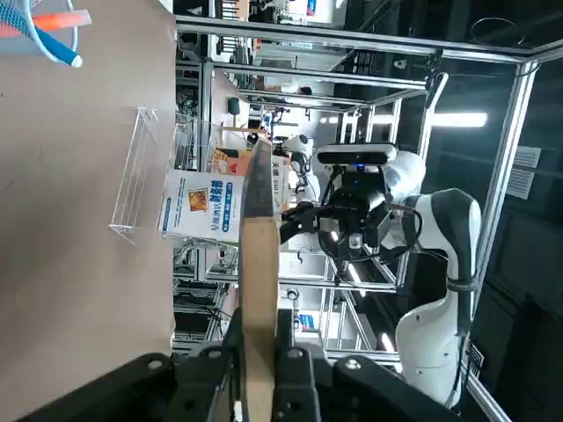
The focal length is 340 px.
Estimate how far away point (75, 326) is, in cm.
63.7
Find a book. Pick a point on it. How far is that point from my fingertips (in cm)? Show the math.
Where the fingertips would meet: pixel (265, 326), depth ≈ 15.6 cm
Book: pixel (259, 264), depth ≈ 11.7 cm
Forward = object depth - fingertip depth = 11.7 - 15.6 = -3.9 cm
Right of the fingertips ≈ 0.0 cm
Down from the fingertips ≈ -3.4 cm
Total distance = √(forward² + right² + down²) = √((-3.9)² + 0.0² + (-3.4)²) = 5.2 cm
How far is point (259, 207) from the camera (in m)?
0.123
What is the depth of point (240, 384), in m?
0.124
